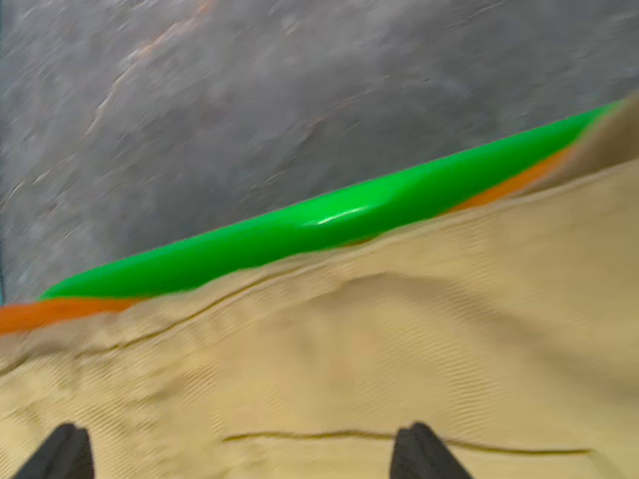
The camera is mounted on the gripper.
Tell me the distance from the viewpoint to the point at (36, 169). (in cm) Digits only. 34
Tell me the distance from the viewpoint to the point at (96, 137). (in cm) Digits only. 33
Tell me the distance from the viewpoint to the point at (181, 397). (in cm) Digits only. 18
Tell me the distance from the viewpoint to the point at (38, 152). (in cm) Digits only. 34
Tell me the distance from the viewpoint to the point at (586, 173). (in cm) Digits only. 16
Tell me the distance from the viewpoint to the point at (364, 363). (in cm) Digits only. 18
